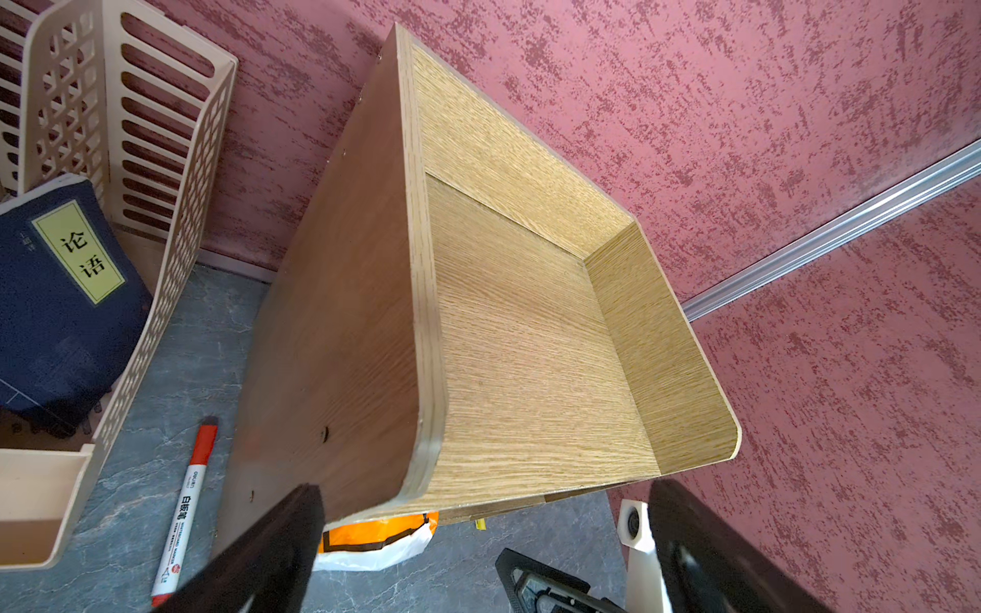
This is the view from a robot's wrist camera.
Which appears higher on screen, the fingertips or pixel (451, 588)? the fingertips
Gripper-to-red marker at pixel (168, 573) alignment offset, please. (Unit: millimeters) 285 left and 253 down
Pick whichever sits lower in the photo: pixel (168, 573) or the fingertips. pixel (168, 573)
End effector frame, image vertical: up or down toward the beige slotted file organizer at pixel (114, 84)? up
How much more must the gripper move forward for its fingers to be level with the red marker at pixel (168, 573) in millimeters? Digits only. 110
